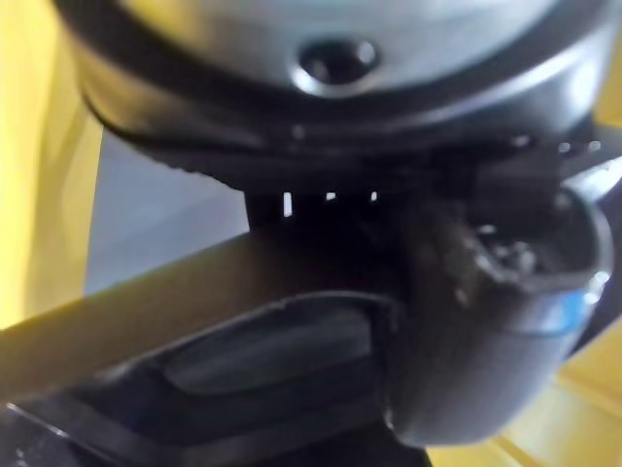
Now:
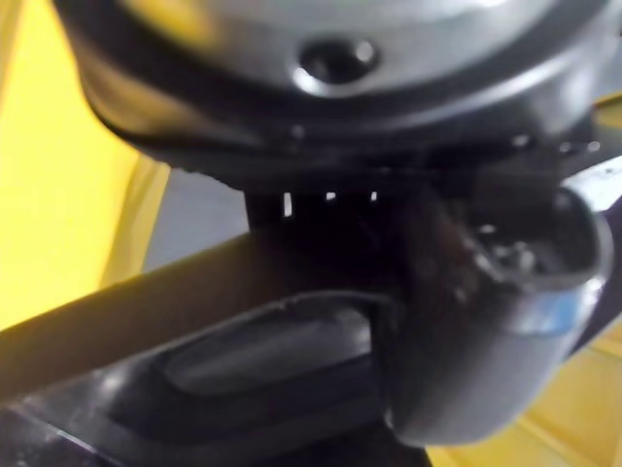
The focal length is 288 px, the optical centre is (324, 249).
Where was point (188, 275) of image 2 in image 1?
moved
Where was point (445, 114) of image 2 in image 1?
moved
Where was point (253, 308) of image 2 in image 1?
on the gripper
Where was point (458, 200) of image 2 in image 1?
on the gripper
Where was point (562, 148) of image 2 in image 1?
on the gripper
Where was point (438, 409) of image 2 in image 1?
on the gripper
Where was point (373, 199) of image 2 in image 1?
on the gripper
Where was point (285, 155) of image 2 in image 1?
on the gripper
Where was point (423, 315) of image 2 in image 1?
on the gripper
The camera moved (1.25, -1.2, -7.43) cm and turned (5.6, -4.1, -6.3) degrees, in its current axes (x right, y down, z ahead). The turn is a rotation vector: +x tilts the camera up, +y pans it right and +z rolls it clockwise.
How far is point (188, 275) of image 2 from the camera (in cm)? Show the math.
Same point in image 1: it moved, so can't triangulate
Depth by eye ≈ 7.0 cm
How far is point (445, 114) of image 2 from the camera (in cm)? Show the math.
Same point in image 1: it moved, so can't triangulate
Depth by eye ≈ 4.6 cm
